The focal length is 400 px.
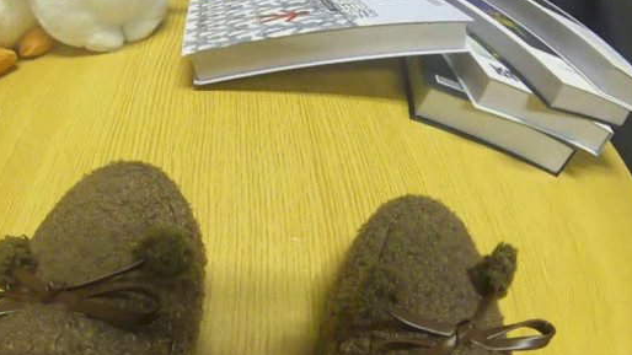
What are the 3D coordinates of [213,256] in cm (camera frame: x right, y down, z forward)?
(-5.3, 4.7, 19.8)

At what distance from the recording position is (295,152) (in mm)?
269

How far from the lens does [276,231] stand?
218 mm

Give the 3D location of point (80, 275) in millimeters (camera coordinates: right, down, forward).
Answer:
(-81, 40, 117)

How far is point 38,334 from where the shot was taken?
92mm

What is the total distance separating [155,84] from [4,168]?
14.8cm

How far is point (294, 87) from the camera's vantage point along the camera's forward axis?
329 millimetres

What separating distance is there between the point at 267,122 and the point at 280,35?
8.2 cm

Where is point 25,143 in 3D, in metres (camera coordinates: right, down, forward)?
(-0.201, -0.034, 0.226)

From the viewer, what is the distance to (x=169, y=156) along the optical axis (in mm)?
243

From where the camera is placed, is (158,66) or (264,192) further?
(158,66)

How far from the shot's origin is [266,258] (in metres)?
0.204

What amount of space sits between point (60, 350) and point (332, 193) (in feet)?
0.608

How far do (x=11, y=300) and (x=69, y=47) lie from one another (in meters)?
0.348

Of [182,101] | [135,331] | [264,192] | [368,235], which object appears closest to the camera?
[135,331]

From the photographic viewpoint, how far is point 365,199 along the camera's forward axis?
251mm

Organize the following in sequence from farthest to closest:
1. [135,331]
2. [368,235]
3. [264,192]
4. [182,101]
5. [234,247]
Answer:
[182,101]
[264,192]
[234,247]
[368,235]
[135,331]

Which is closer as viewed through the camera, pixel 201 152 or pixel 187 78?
pixel 201 152

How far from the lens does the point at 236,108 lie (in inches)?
11.56

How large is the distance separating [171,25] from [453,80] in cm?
30.0

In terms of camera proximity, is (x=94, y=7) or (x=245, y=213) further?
(x=94, y=7)

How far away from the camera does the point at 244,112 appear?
29.2 centimetres

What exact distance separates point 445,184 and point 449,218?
95 millimetres
